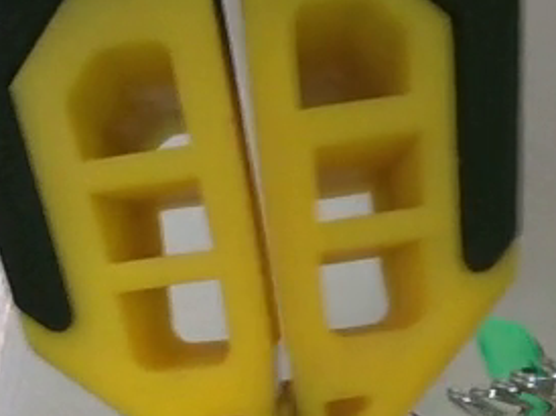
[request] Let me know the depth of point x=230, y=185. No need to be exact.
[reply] About 8 centimeters from the camera.
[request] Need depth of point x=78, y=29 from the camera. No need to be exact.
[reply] Maybe 8 centimeters.
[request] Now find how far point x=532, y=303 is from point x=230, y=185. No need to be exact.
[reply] It comes to 22 centimeters.
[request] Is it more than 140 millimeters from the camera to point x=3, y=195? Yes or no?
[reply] no
